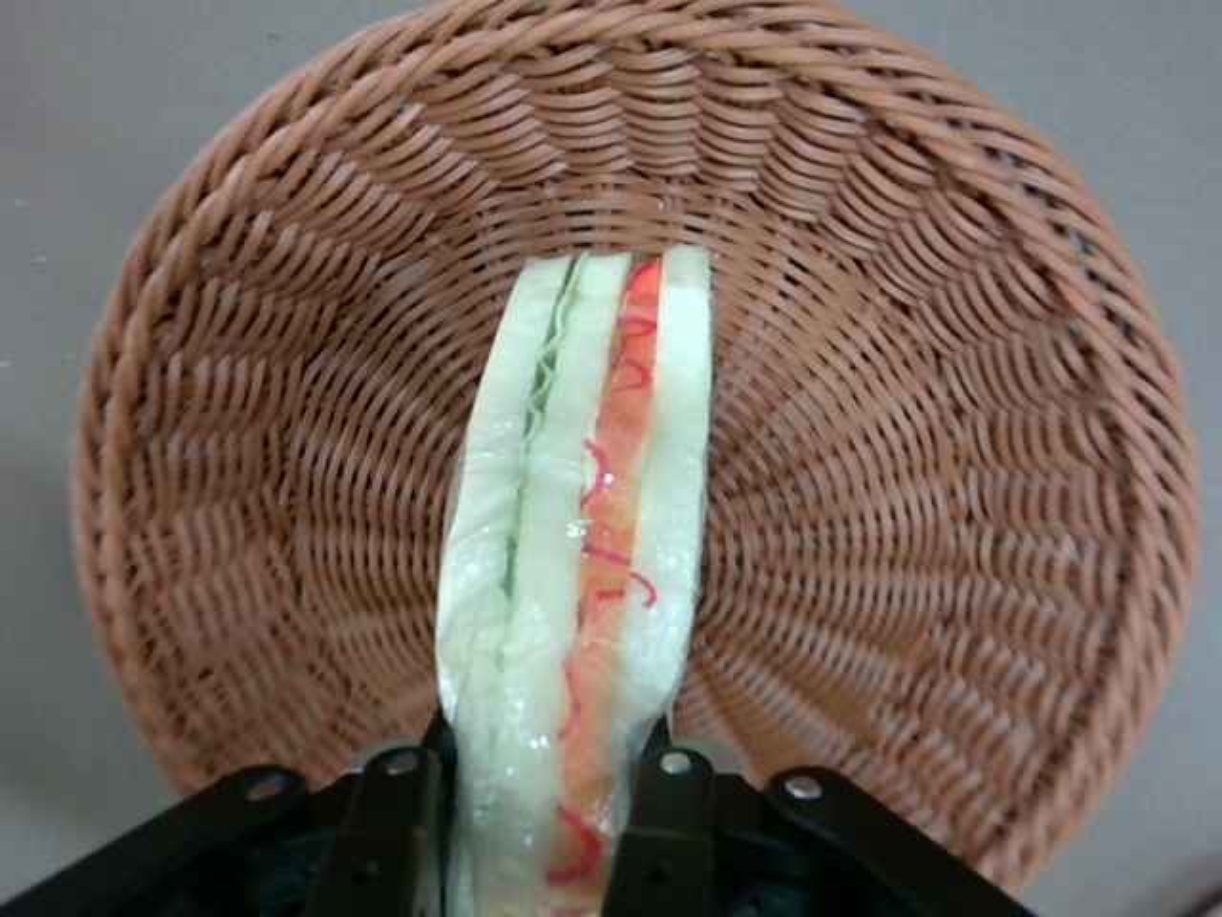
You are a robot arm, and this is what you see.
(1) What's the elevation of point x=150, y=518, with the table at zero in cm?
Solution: 4.5cm
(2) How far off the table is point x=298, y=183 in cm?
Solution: 4.5cm
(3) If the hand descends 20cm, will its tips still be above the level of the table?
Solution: nope
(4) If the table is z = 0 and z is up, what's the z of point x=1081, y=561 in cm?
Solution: 4.7cm
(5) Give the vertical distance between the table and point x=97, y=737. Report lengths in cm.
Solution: 0.0cm
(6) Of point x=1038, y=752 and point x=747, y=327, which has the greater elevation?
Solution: point x=1038, y=752
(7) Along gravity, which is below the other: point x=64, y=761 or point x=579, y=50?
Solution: point x=64, y=761
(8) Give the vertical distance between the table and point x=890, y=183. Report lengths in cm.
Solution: 4.3cm
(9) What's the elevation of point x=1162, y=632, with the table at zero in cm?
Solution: 6.1cm
